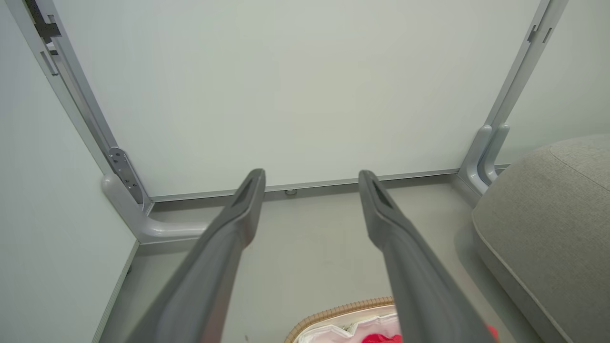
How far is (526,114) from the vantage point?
650 millimetres

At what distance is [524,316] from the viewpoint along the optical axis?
0.45m

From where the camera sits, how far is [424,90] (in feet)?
1.80

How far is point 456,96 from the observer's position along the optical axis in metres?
0.57

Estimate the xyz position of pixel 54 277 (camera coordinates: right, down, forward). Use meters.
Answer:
(-0.338, 0.153, 0.287)

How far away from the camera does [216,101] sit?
18.84 inches

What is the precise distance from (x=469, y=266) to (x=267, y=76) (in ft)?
2.10

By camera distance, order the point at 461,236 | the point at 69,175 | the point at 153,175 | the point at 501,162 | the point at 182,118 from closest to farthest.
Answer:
the point at 69,175, the point at 182,118, the point at 153,175, the point at 461,236, the point at 501,162

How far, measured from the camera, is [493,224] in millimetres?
456

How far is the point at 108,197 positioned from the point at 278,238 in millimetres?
370

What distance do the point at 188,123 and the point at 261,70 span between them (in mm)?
195

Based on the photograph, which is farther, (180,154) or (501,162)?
(501,162)

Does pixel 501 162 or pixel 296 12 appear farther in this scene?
pixel 501 162

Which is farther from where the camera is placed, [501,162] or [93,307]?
[501,162]

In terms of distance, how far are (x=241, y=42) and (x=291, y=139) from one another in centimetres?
23.4

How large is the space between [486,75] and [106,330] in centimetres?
100.1

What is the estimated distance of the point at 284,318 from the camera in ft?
1.49

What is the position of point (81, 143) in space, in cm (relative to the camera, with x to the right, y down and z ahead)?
(-36.0, -3.3, 35.6)

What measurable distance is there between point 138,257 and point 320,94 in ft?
1.90

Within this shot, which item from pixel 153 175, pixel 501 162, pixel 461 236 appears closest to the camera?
pixel 153 175

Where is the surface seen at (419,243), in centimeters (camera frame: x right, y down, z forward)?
(3.3, 2.3, 6.7)

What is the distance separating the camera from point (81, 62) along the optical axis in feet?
1.28

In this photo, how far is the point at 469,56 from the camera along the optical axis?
516 millimetres
